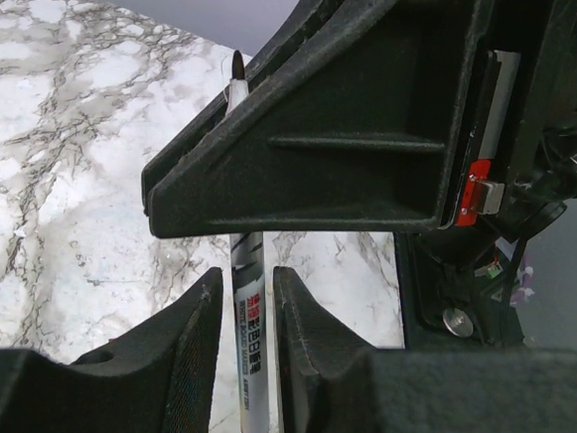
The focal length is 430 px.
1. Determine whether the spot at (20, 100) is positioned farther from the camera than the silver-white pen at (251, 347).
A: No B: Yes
B
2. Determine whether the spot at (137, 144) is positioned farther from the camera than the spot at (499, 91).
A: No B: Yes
B
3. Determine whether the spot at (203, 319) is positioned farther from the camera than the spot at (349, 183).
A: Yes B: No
B
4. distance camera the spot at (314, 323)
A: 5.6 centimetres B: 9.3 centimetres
B
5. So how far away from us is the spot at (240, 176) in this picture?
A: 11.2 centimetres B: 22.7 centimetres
A
